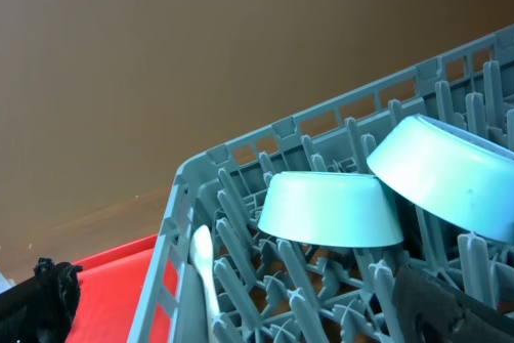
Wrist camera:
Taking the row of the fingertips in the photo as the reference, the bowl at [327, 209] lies above it.
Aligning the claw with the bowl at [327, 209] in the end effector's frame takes 2.5 in to the right and 2.5 in down.
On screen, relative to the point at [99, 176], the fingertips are lower.
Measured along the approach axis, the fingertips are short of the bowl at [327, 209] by 5.2 in.
